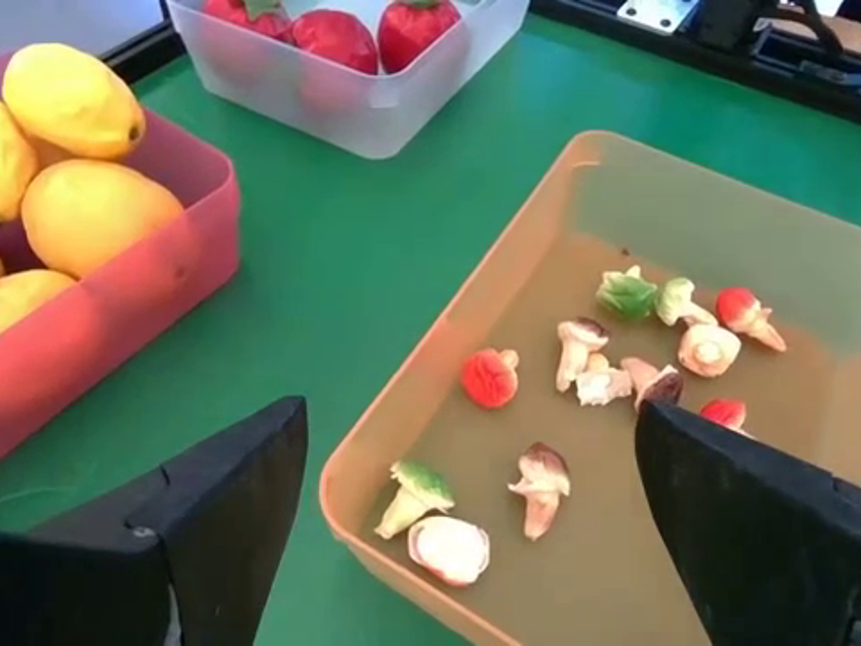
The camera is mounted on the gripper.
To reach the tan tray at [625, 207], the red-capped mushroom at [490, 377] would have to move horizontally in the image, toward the right.
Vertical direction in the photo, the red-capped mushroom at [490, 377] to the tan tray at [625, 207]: up.
